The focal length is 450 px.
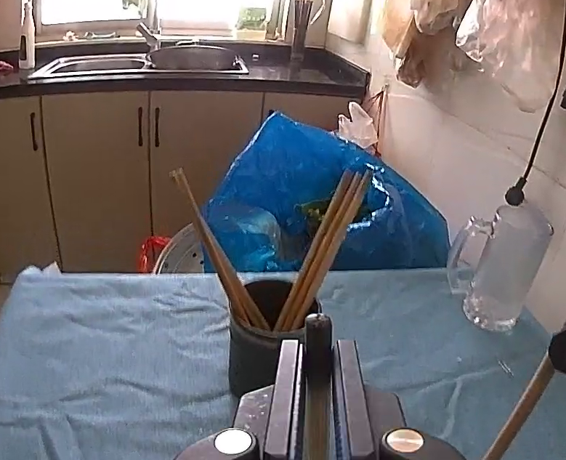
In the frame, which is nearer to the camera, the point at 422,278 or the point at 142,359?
the point at 142,359

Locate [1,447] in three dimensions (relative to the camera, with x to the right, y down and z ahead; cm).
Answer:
(-25.7, 19.0, 30.7)

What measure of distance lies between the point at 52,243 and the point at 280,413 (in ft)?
5.384

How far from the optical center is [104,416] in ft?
1.198

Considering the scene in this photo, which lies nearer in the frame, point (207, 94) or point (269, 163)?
point (269, 163)

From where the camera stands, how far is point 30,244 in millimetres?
1476

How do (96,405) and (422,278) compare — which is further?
(422,278)

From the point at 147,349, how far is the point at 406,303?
1.085 feet

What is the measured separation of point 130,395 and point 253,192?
0.468 metres

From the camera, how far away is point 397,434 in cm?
7.8

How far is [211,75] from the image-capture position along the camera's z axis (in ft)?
4.458

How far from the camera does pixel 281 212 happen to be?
84.6cm

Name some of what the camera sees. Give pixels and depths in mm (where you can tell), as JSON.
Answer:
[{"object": "dark holder", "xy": [262, 341], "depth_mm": 358}, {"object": "chopstick", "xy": [319, 450]}, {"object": "blue-clothed bench", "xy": [91, 370], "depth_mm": 409}]

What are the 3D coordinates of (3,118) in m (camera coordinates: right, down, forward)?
(-0.923, -0.363, 1.225)

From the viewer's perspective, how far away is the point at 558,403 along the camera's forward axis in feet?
1.369

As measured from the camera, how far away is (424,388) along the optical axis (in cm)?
43.8

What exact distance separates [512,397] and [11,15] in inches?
81.84

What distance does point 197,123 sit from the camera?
4.553ft
